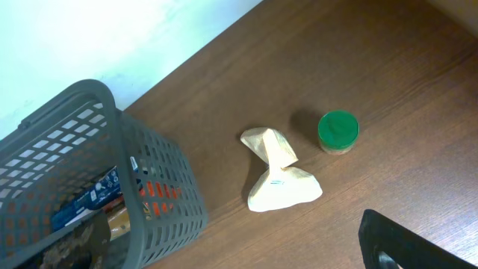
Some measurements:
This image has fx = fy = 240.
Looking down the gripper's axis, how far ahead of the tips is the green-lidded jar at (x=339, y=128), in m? 0.309 m.
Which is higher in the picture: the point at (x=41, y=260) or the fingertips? The fingertips.
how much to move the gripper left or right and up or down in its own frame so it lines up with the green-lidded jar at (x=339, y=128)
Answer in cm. 17.3 cm to the right / 9.2 cm down.
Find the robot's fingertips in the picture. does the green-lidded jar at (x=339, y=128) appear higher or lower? Higher.
